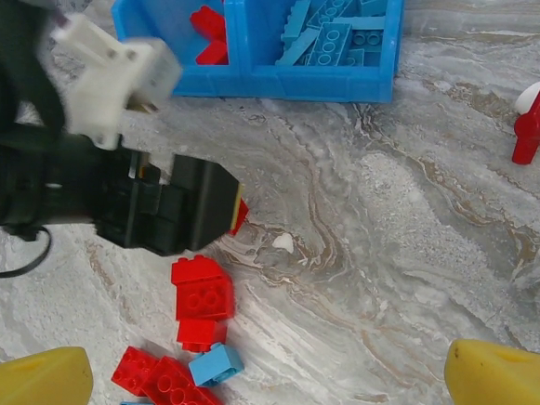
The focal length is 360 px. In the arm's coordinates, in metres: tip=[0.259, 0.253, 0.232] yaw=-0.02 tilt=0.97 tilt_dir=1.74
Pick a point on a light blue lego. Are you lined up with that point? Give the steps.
Light blue lego: pixel (212, 367)
Going straight down, the gripper lands at: (344, 401)
Error right in the picture ≈ -0.096 m
Error up in the picture ≈ 0.025 m
Picture right, in the arm's axes = (cos(yaw), sin(yaw)) = (cos(-0.02), sin(-0.02)) = (1.000, -0.020)
Picture up, in the arm's axes = (-sin(yaw), cos(yaw)) = (0.020, 1.000)
Move = error right · picture right + error up · picture up = -0.096 · (1.000, -0.020) + 0.025 · (0.020, 1.000) = (-0.096, 0.027) m
New position = tip + move = (0.259, 0.253) + (-0.096, 0.027) = (0.163, 0.280) m
Length of the move = √((-0.096)² + 0.027²) = 0.100 m
Lined up (within 0.02 m)? 0.100 ≥ 0.02, so no
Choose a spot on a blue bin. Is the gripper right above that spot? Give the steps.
Blue bin: pixel (256, 22)
Going straight down, the gripper lands at: (344, 401)
Error right in the picture ≈ -0.040 m
Error up in the picture ≈ 0.344 m
Picture right, in the arm's axes = (cos(yaw), sin(yaw)) = (cos(-0.02), sin(-0.02)) = (1.000, -0.020)
Picture up, in the arm's axes = (-sin(yaw), cos(yaw)) = (0.020, 1.000)
Move = error right · picture right + error up · picture up = -0.040 · (1.000, -0.020) + 0.344 · (0.020, 1.000) = (-0.033, 0.345) m
New position = tip + move = (0.259, 0.253) + (-0.033, 0.345) = (0.226, 0.598) m
Length of the move = √((-0.033)² + 0.345²) = 0.347 m
Lined up (within 0.02 m)? 0.347 ≥ 0.02, so no
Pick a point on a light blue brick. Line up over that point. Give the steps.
Light blue brick: pixel (334, 39)
Going straight down, the gripper lands at: (344, 401)
Error right in the picture ≈ 0.035 m, after correcting for the viewing angle (in raw pixels, the point is left of the landing spot)
Error up in the picture ≈ 0.343 m
Picture right, in the arm's axes = (cos(yaw), sin(yaw)) = (cos(-0.02), sin(-0.02)) = (1.000, -0.020)
Picture up, in the arm's axes = (-sin(yaw), cos(yaw)) = (0.020, 1.000)
Move = error right · picture right + error up · picture up = 0.035 · (1.000, -0.020) + 0.343 · (0.020, 1.000) = (0.042, 0.342) m
New position = tip + move = (0.259, 0.253) + (0.042, 0.342) = (0.301, 0.595) m
Length of the move = √(0.042² + 0.342²) = 0.345 m
Lined up before moving (within 0.02 m)? 0.345 ≥ 0.02, so no
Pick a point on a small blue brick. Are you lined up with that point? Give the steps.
Small blue brick: pixel (291, 56)
Going straight down, the gripper lands at: (344, 401)
Error right in the picture ≈ -0.014 m
Error up in the picture ≈ 0.344 m
Picture right, in the arm's axes = (cos(yaw), sin(yaw)) = (cos(-0.02), sin(-0.02)) = (1.000, -0.020)
Picture up, in the arm's axes = (-sin(yaw), cos(yaw)) = (0.020, 1.000)
Move = error right · picture right + error up · picture up = -0.014 · (1.000, -0.020) + 0.344 · (0.020, 1.000) = (-0.007, 0.344) m
New position = tip + move = (0.259, 0.253) + (-0.007, 0.344) = (0.252, 0.597) m
Length of the move = √((-0.007)² + 0.344²) = 0.344 m
Lined up (within 0.02 m)? 0.344 ≥ 0.02, so no
